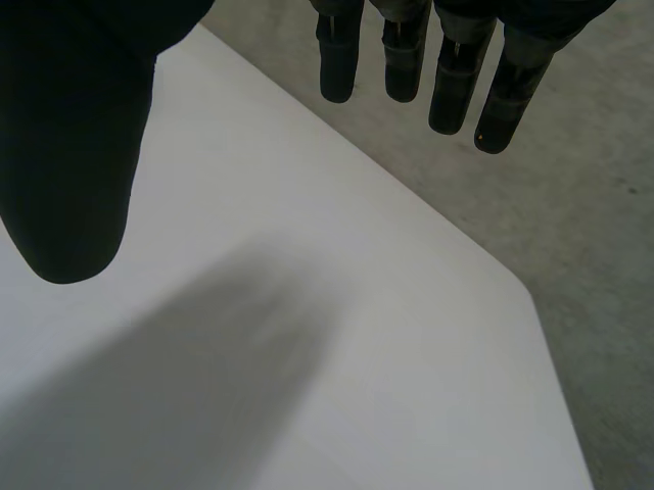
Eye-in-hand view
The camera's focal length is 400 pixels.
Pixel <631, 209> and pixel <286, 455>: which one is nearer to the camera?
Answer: Pixel <286, 455>.
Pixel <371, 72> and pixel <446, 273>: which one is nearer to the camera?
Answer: Pixel <446, 273>.
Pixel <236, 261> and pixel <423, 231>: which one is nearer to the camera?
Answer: Pixel <236, 261>.
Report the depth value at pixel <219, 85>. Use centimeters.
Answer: Around 52.0cm.
